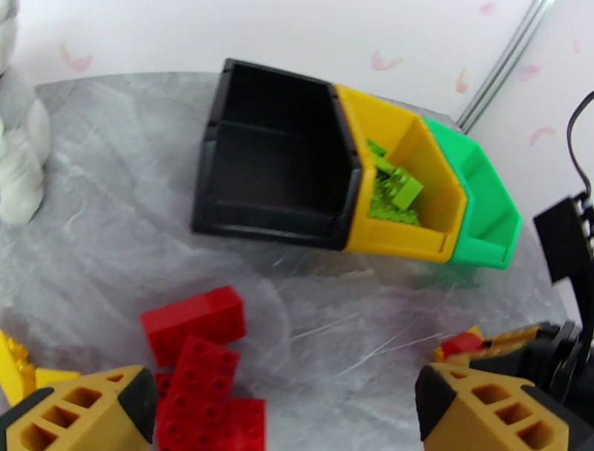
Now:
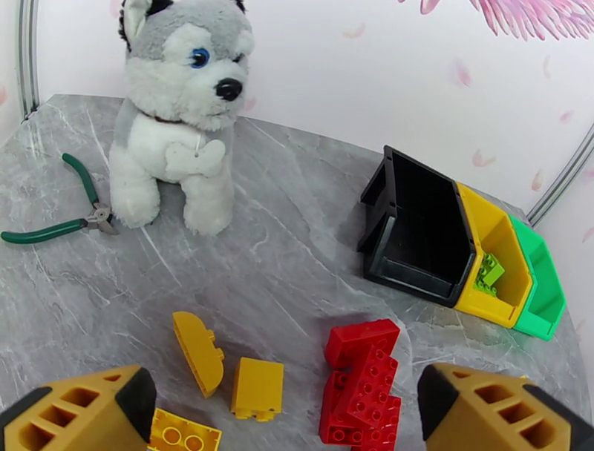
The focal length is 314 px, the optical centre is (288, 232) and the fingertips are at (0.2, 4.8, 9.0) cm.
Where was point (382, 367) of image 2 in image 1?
[205, 367]
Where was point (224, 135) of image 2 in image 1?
[2, 107]
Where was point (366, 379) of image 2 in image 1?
[178, 390]
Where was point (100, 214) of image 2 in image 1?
out of view
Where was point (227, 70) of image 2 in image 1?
out of view
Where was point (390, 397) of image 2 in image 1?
[234, 406]
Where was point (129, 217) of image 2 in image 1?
out of view
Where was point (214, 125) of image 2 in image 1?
out of view
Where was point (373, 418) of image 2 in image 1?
[197, 445]
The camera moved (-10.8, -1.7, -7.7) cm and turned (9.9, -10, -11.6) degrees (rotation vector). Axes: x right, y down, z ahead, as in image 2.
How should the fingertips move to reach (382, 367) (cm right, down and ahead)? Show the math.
Match in image 1: (205, 367)
Lens distortion: too large to triangulate
Depth by eye ≈ 22.2 cm
Right of the camera ≈ 7.5 cm
Down from the camera ≈ 10.7 cm
Offset = (right, down, depth) − fingertips = (7.5, 10.7, 22.2) − (0.2, 4.8, 9.0) = (7.3, 5.9, 13.2) cm
If I closed now, would that point be between the fingertips? no
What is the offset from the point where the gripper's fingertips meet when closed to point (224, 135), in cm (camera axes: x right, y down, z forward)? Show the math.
Match in image 1: (2, 107)
Lens distortion: too large to triangulate
Depth by eye ≈ 25.7 cm
Right of the camera ≈ -5.5 cm
Down from the camera ≈ -8.4 cm
Offset = (right, down, depth) − fingertips = (-5.5, -8.4, 25.7) − (0.2, 4.8, 9.0) = (-5.7, -13.2, 16.7) cm
If I closed now, would that point be between the fingertips? no
